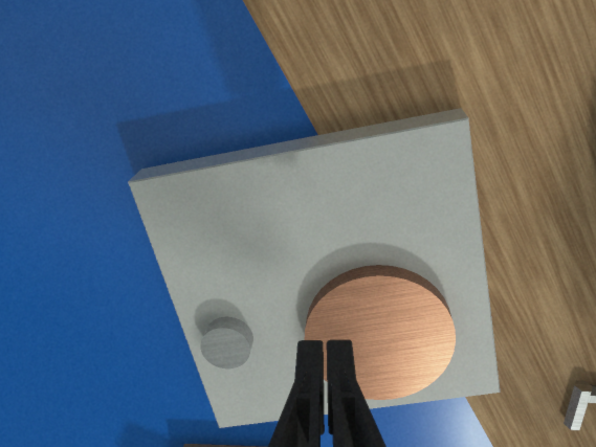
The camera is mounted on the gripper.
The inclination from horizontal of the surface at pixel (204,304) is 0°.
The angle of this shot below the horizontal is 64°.
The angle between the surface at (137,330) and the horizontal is 0°.
